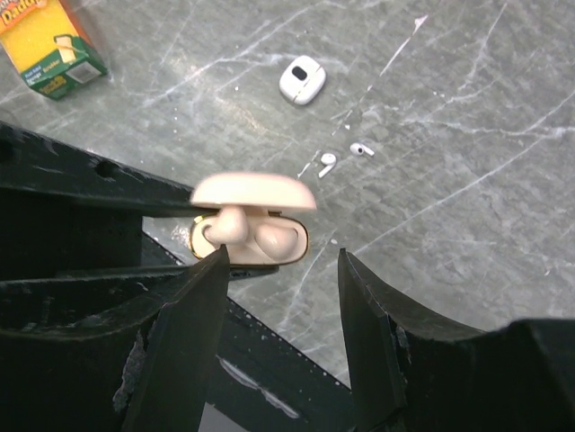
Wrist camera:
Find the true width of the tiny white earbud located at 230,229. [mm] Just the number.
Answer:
15
